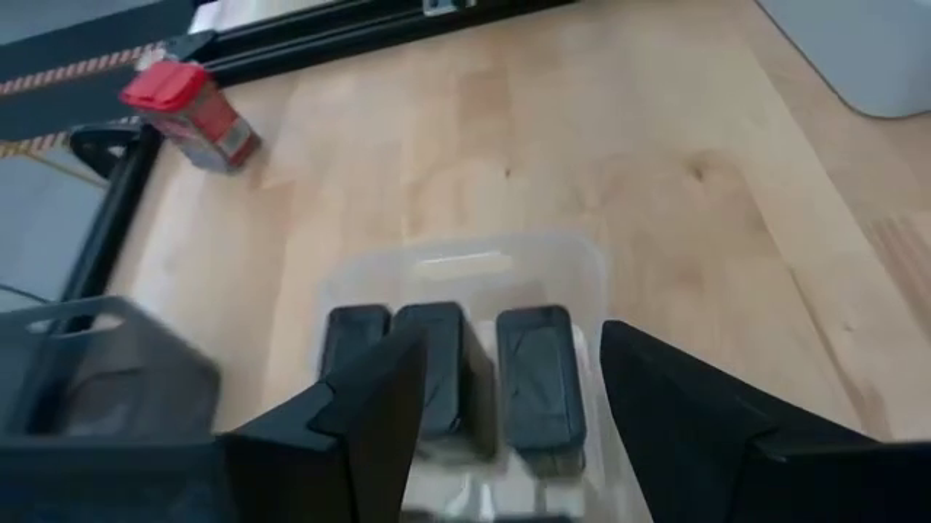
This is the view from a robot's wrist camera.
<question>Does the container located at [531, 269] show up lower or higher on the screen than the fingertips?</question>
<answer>In the image, the container located at [531, 269] appears higher than the fingertips.</answer>
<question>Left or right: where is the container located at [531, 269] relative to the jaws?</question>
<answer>My answer: right.</answer>
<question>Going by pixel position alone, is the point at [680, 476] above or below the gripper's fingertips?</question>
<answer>The point at [680, 476] appears below the gripper's fingertips in the shot.</answer>
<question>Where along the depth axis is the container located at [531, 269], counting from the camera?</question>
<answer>Close to 30.6 centimetres.</answer>
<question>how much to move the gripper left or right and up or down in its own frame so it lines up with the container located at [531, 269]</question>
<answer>Move 2.9 centimetres to the right and 5.1 centimetres down.</answer>
